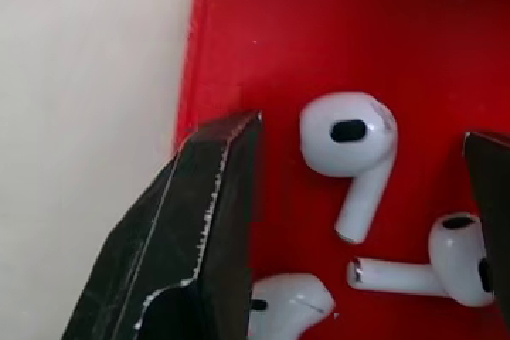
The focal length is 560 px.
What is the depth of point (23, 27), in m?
0.100
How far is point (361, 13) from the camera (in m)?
0.101
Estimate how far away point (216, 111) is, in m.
0.104
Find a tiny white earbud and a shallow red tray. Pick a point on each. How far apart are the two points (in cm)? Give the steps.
Tiny white earbud: pixel (349, 131), depth ~ 9.5 cm
Shallow red tray: pixel (473, 17), depth ~ 10.3 cm
Difference across the image ~ 3.1 cm
Depth difference = 10.3 - 9.5 = 0.8 cm
Straight-line distance = sqrt(difference across the image**2 + depth difference**2) = sqrt(3.1**2 + 0.8**2) = 3.2 cm
